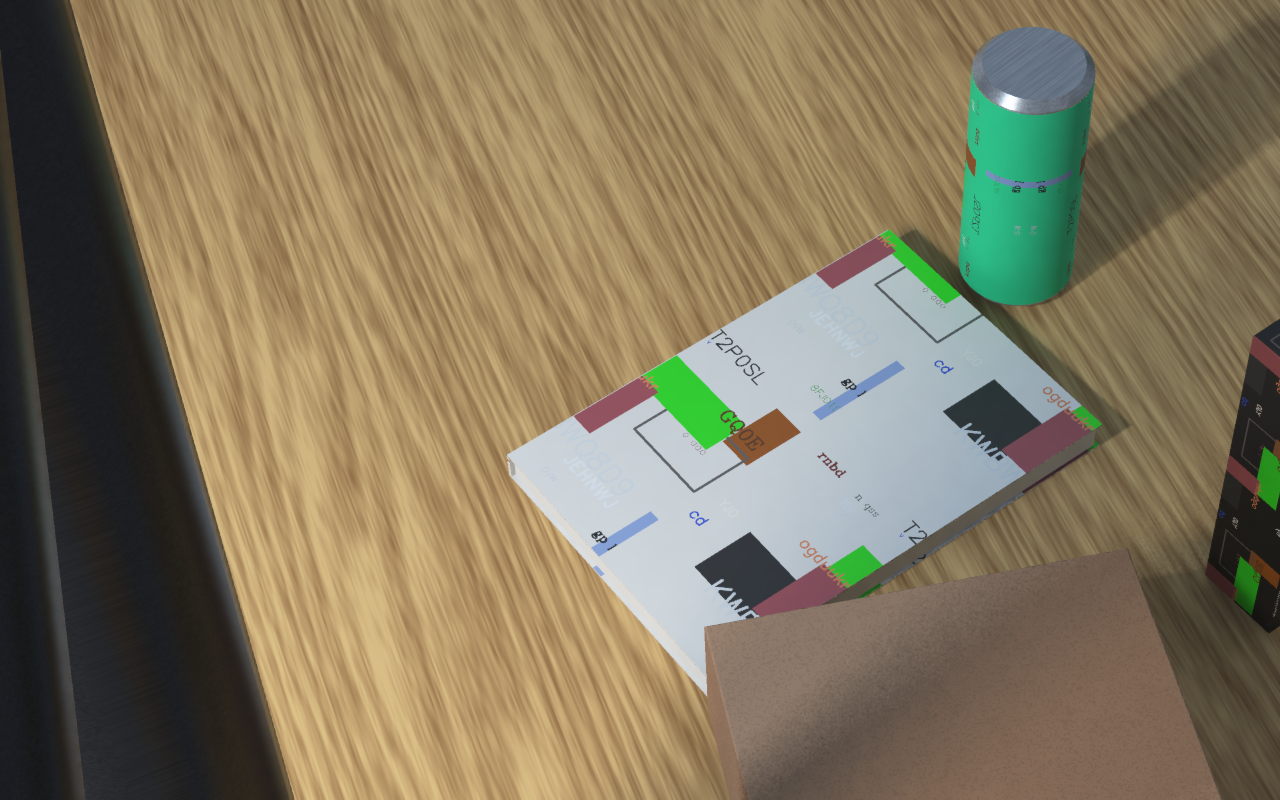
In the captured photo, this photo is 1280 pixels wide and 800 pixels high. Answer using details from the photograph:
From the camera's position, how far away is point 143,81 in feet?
4.567

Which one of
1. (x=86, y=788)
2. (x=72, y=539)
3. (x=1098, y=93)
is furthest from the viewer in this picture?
(x=1098, y=93)

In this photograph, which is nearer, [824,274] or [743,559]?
[743,559]

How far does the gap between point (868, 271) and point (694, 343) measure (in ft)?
0.286

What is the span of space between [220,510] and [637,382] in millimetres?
194

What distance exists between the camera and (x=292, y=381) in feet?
4.146

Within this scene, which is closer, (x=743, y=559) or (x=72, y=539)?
(x=72, y=539)

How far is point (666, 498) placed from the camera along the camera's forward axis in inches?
46.94

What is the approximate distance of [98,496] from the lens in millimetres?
668

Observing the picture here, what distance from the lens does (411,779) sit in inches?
44.39

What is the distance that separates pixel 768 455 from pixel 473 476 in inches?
5.22

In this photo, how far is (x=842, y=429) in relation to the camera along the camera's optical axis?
1212 mm

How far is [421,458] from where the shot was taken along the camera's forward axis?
1.232 m

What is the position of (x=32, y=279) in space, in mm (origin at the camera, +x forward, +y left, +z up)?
(624, 138, 27)

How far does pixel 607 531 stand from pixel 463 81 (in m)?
0.304

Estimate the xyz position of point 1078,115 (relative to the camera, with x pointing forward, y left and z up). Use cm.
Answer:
(118.0, -18.9, 12.2)

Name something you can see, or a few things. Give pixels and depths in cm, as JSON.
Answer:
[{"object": "book", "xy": [803, 450], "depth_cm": 120.5}]

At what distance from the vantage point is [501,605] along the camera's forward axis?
118.0 cm
